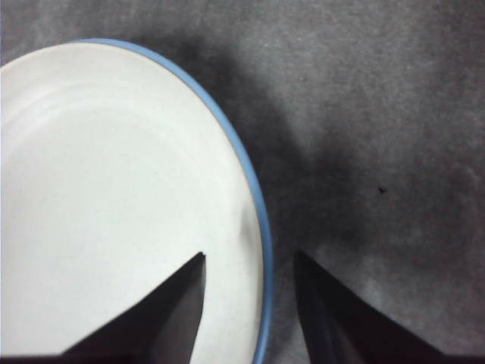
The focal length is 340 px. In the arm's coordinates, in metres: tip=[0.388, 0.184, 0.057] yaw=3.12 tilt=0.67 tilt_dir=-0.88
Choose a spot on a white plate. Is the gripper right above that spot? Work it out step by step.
White plate: pixel (126, 172)
Where the gripper would land: (255, 262)
Gap right in the picture ≈ -0.073 m
Gap up in the picture ≈ 0.037 m
Picture right, in the arm's axes = (cos(yaw), sin(yaw)) = (cos(3.12), sin(3.12)) = (-1.000, 0.022)
Picture up, in the arm's axes = (-sin(yaw), cos(yaw)) = (-0.022, -1.000)
Move = gap right × picture right + gap up × picture up = -0.073 × (-1.000, 0.022) + 0.037 × (-0.022, -1.000) = (0.072, -0.039) m
Goal = tip + move = (0.388, 0.184) + (0.072, -0.039) = (0.460, 0.145) m
Length of the move = √(0.072² + (-0.039)²) = 0.082 m
Lined up (within 0.02 m)? 0.082 ≥ 0.02, so no
